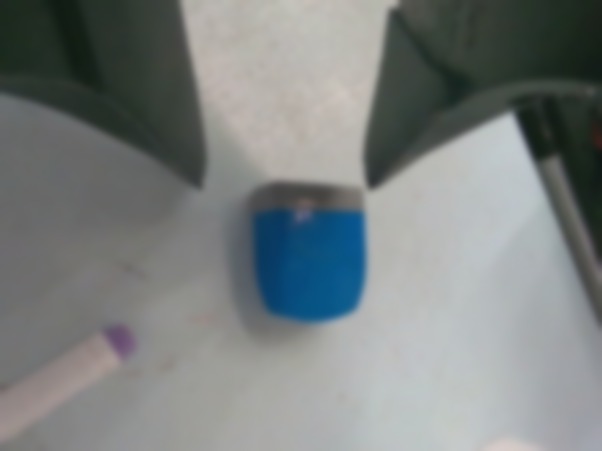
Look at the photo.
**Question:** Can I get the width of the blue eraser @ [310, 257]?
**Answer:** 4.5 centimeters

